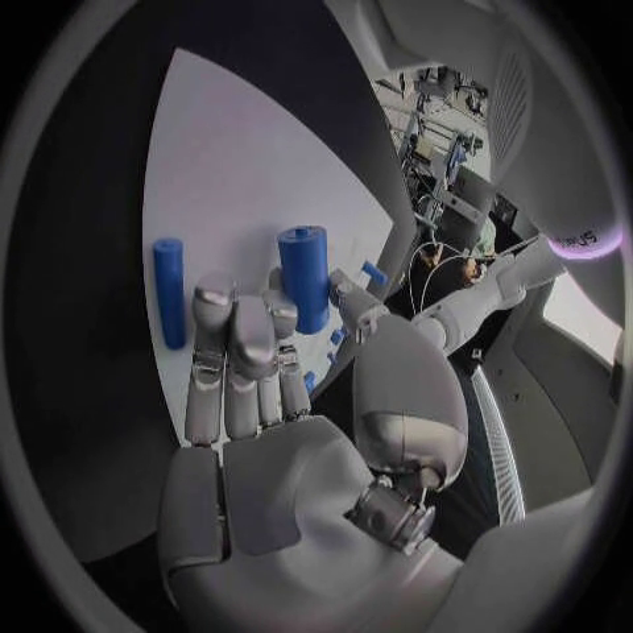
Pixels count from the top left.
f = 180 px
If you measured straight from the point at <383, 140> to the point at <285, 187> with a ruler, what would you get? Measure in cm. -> 15.6 centimeters
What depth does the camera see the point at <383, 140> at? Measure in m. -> 0.167 meters
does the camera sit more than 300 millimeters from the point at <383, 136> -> no
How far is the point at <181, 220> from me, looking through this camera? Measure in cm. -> 7.2 centimeters
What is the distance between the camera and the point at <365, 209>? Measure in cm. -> 21.4 centimeters
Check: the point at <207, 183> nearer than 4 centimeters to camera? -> no
